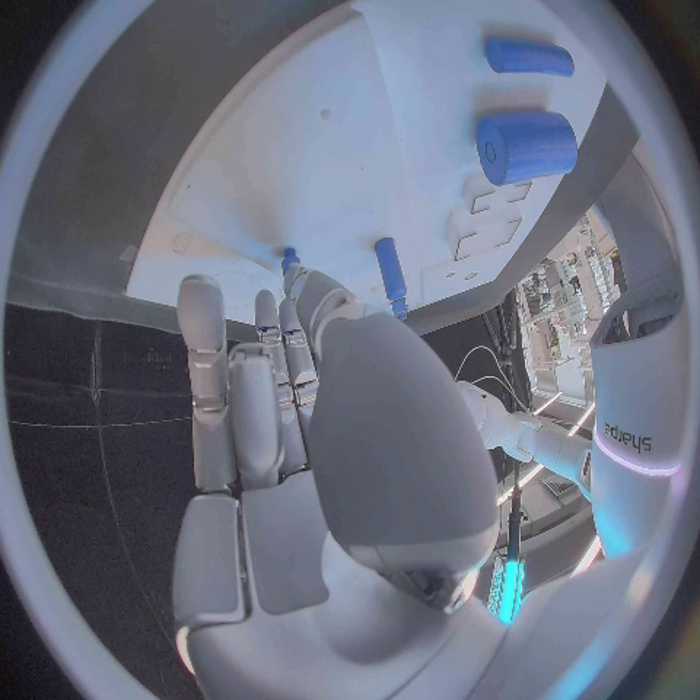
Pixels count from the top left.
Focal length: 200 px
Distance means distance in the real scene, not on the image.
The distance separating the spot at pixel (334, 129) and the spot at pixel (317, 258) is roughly 3.9 inches.
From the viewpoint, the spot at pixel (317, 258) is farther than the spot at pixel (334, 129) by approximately 3.8 inches.
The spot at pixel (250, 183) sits 3.4 inches from the camera.
